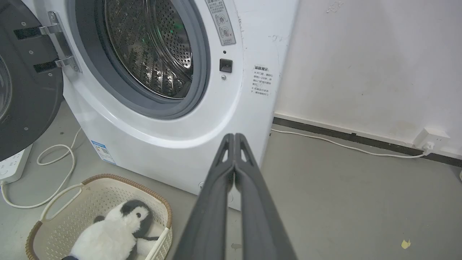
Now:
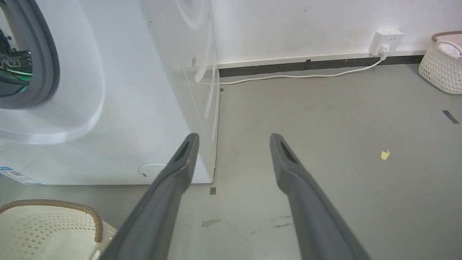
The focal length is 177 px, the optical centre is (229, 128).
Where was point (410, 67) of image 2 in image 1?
[452, 169]
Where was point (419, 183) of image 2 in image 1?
out of view
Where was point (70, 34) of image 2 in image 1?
[220, 96]
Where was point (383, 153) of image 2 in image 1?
[404, 242]
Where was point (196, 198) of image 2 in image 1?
[231, 221]
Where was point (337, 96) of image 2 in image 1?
[374, 174]
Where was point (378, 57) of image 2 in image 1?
[421, 151]
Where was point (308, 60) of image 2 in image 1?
[353, 133]
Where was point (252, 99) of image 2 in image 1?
[295, 152]
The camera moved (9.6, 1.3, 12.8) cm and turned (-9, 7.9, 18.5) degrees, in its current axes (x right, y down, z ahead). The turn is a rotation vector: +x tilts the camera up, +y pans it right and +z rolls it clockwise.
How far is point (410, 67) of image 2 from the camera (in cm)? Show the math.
Same point in image 1: (452, 169)
Lens distortion: too large to triangulate
Estimated depth ~ 72.7 cm
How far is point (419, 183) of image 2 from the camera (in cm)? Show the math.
Same point in image 1: out of view, so can't triangulate
Estimated depth ~ 43.3 cm
